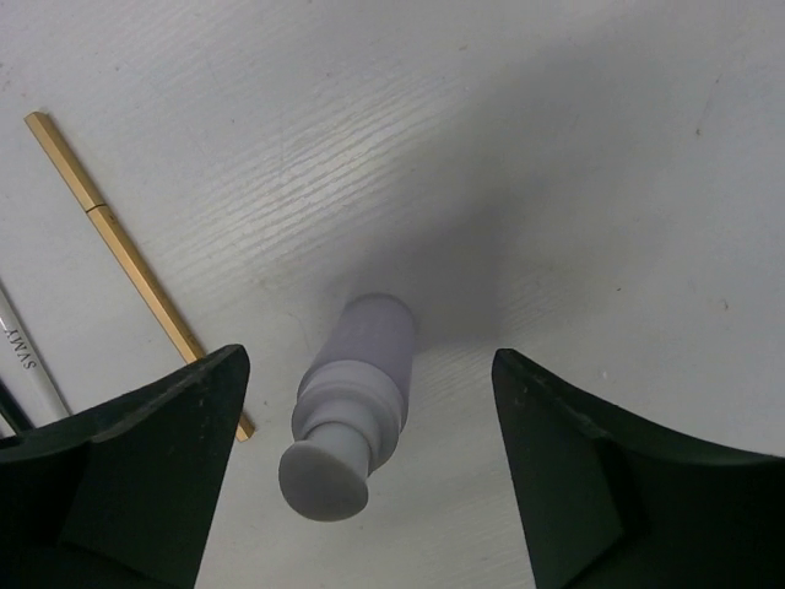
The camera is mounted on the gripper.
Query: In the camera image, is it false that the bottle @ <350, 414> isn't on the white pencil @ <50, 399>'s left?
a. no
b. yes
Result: a
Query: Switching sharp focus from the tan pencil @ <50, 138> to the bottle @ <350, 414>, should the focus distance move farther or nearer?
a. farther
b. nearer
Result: b
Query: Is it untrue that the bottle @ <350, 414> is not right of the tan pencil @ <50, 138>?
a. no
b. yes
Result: b
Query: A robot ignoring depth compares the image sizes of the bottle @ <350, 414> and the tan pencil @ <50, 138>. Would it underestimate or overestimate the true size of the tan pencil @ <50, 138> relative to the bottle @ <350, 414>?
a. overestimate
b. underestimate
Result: b
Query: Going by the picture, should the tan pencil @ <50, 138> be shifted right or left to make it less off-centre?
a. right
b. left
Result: a
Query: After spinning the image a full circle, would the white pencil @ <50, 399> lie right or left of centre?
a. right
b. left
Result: b
